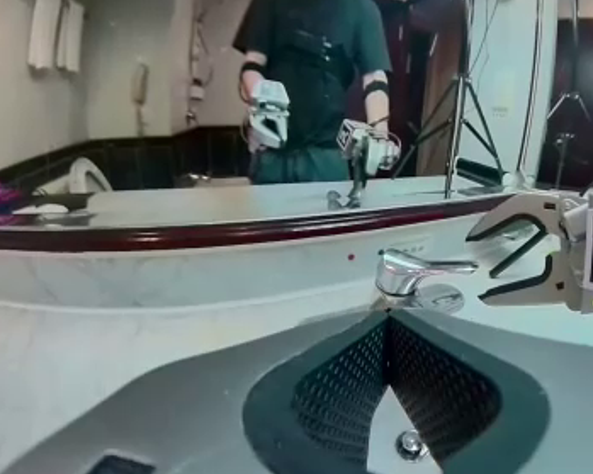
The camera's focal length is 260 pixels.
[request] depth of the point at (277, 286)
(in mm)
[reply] 412 millimetres
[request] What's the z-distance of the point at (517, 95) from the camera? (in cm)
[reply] 61.0 centimetres
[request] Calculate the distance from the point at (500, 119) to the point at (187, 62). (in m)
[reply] 2.169 metres
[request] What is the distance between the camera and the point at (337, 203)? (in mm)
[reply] 547 millimetres
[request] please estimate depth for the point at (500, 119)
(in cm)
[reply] 70.8 centimetres
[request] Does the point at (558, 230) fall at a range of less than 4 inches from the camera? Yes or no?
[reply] no
